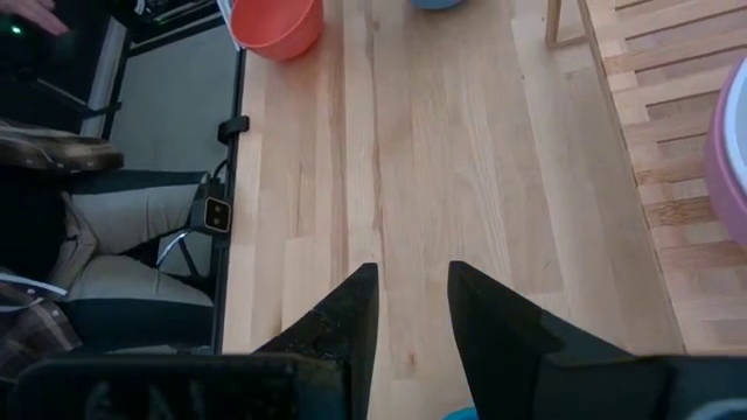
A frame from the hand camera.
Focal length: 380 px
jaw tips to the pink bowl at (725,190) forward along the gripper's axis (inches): 2.5
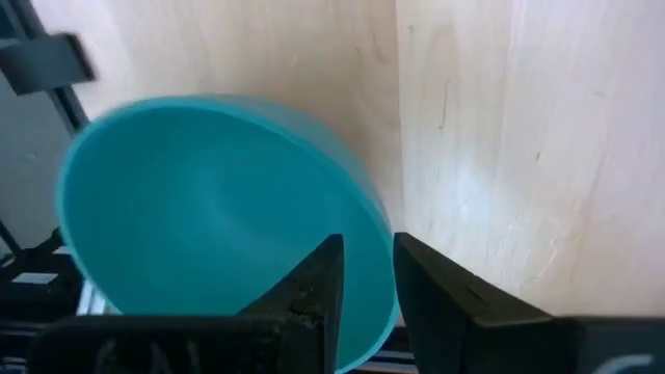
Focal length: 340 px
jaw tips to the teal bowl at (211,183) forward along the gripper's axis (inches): 3.4
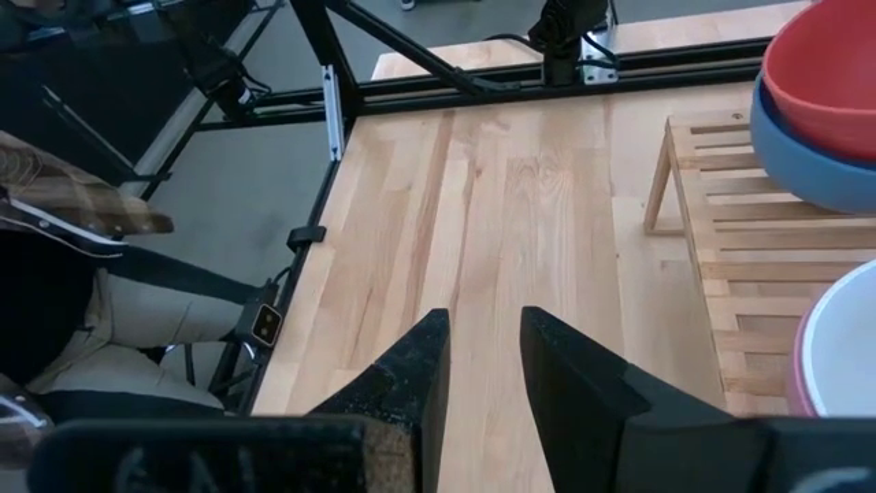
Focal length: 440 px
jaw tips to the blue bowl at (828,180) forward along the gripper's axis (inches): 6.5
